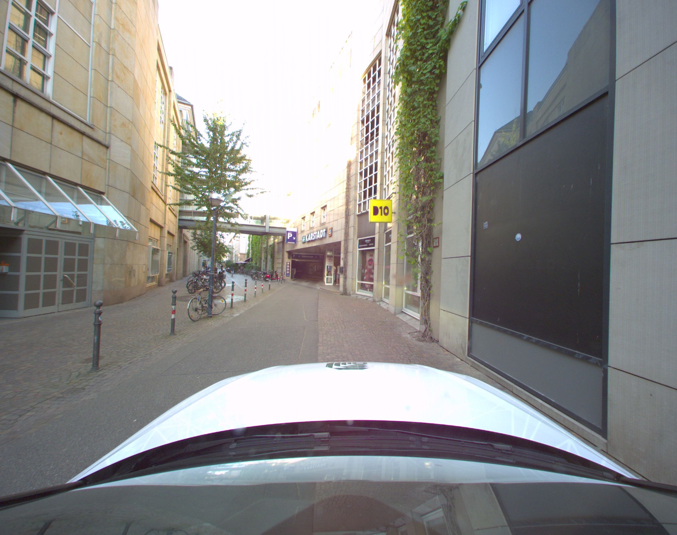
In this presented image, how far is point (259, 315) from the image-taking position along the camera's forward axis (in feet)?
27.6

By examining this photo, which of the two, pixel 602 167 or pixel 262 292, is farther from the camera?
pixel 262 292

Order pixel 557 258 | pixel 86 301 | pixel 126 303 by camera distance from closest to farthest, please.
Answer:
1. pixel 557 258
2. pixel 86 301
3. pixel 126 303

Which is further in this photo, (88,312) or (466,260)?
(88,312)

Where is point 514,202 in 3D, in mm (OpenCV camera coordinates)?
(2209, -807, 3276)

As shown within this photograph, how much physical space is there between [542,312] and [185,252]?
34587mm

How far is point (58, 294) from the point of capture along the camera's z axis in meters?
7.58

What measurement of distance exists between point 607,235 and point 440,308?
10.5 feet

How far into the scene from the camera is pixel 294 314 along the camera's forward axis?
8.63 m

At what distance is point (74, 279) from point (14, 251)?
1.55 metres

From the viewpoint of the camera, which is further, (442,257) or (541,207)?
(442,257)

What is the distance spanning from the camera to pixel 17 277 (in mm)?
6688

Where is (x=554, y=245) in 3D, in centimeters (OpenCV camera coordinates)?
(224, -21, 269)

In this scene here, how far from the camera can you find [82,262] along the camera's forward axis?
8.30 metres

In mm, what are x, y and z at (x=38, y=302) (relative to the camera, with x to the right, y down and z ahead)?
(-8442, 1002, 7015)

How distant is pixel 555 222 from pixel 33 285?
1153 centimetres

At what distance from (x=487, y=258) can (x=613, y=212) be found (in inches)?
64.8

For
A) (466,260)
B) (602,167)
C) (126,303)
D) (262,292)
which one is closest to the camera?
(602,167)

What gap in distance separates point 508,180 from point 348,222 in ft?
38.6

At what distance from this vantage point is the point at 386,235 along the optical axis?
11794 millimetres

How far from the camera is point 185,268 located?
3024cm

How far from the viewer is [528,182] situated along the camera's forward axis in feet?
9.95

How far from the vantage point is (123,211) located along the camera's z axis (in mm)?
9452
